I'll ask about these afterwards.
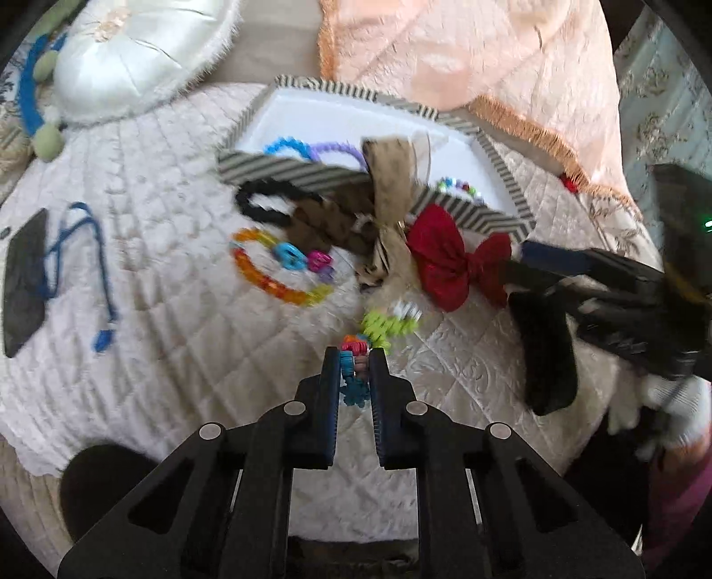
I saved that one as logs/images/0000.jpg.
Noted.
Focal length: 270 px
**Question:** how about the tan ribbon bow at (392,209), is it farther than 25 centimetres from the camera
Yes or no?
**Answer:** No.

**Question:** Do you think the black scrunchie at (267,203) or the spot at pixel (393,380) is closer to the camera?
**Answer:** The spot at pixel (393,380).

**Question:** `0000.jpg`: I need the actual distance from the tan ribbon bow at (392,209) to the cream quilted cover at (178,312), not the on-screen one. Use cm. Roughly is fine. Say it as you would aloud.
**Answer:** Fifteen centimetres.

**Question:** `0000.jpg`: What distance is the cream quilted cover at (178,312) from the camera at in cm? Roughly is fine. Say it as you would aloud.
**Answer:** Fifteen centimetres.

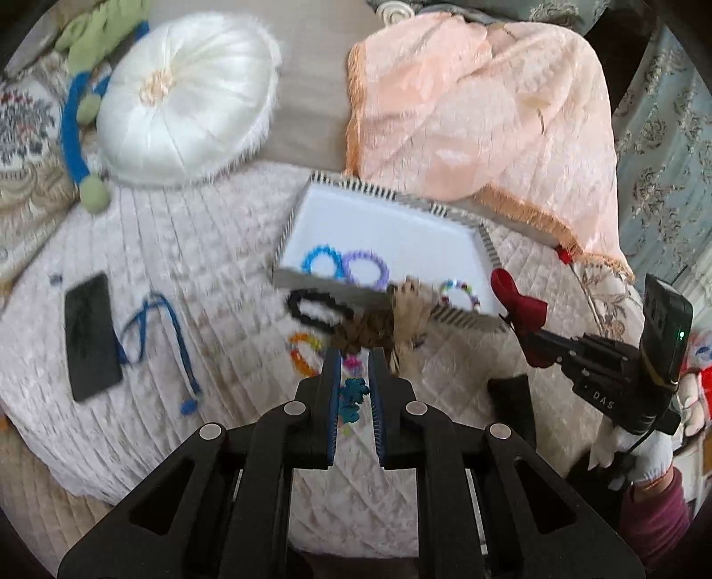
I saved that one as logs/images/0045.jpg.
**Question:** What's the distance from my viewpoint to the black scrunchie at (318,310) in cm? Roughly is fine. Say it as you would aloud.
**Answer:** Thirty-one centimetres.

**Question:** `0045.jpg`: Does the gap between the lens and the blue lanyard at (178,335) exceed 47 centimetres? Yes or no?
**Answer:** No.

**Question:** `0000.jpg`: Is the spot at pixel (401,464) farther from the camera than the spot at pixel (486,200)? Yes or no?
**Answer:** No.

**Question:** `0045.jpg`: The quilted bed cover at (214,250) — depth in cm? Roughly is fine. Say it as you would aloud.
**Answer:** Thirty-three centimetres.

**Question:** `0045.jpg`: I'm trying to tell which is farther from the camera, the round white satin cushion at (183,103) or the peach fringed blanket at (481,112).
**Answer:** The peach fringed blanket.

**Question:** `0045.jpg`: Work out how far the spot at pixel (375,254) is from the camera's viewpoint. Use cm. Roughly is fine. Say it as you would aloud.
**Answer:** Thirty-nine centimetres.

